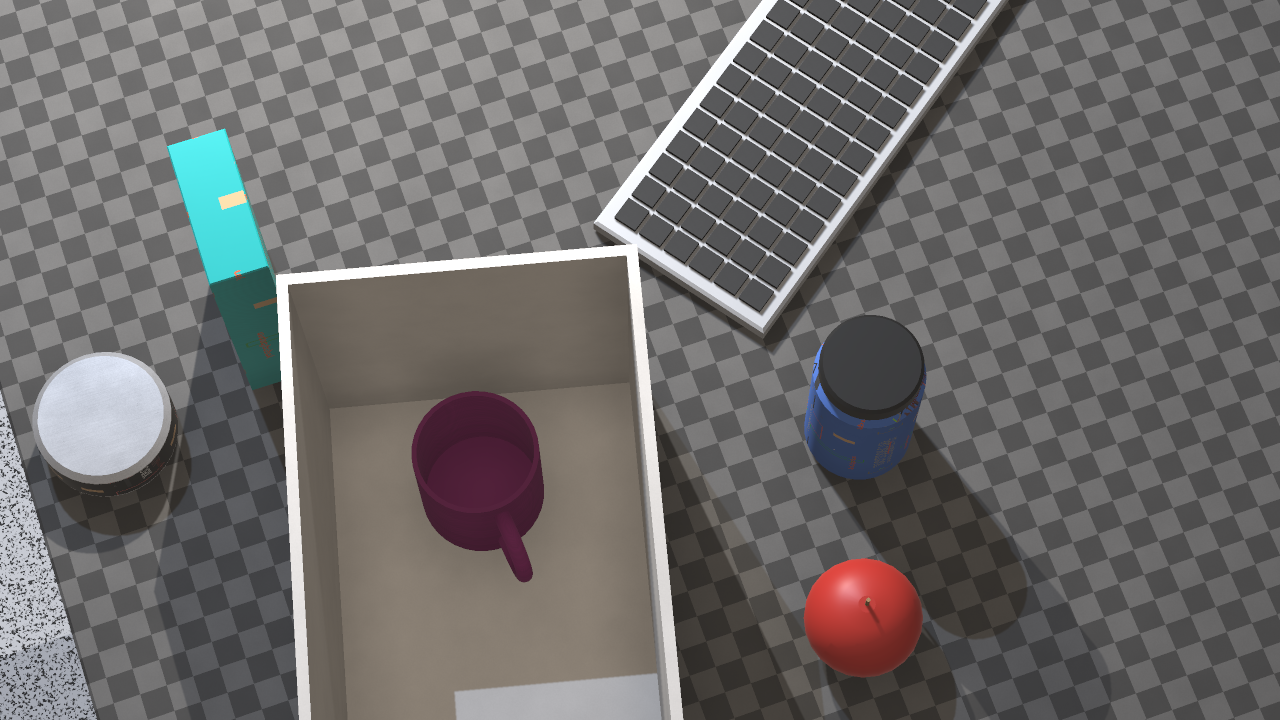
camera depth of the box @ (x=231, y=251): 162 centimeters
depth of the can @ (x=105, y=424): 174 centimeters
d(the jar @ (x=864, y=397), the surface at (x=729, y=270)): 18 centimeters
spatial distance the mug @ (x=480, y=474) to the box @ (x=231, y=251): 24 centimeters
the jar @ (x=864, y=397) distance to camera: 165 centimeters
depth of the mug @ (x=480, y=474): 176 centimeters
